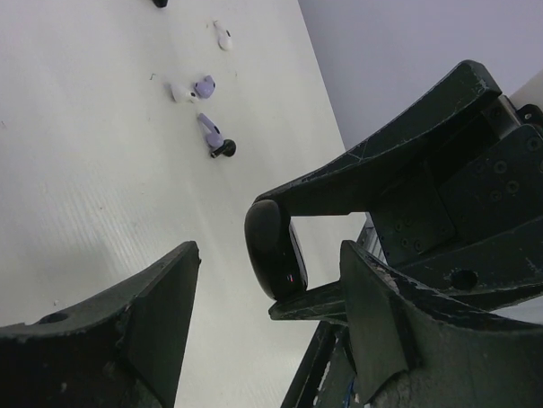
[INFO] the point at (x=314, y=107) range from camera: 61.5 cm
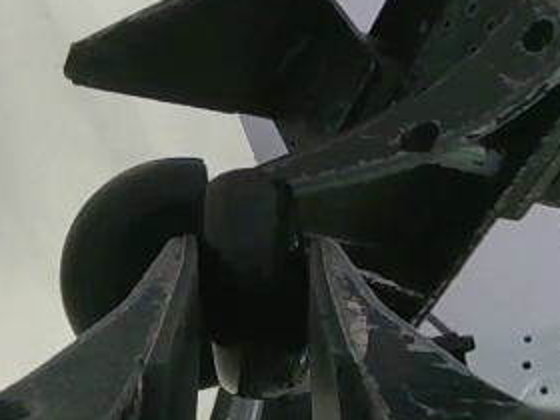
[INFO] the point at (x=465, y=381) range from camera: 8.6 cm
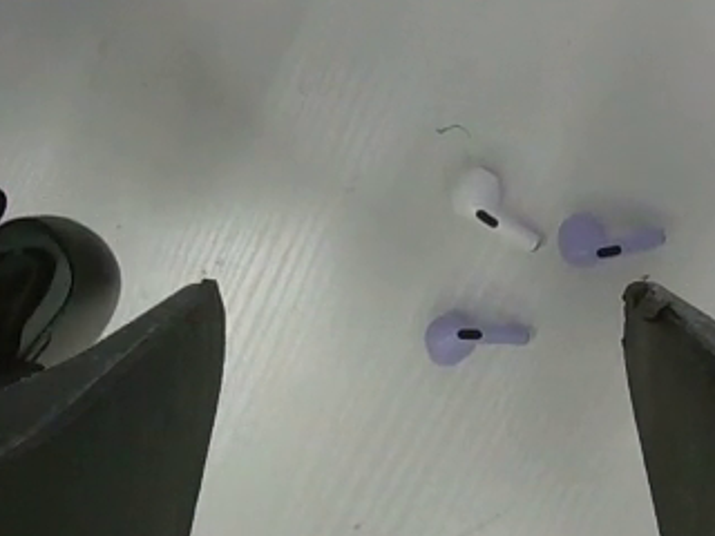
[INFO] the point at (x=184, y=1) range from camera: 29.5 cm
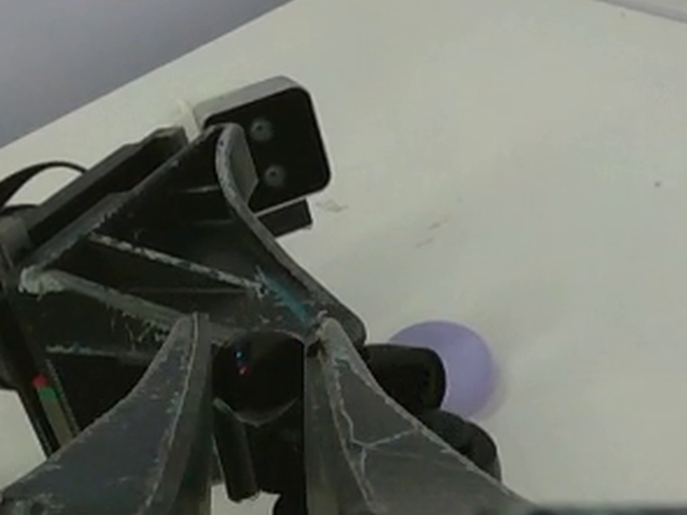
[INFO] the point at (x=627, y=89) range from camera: 54.4 cm
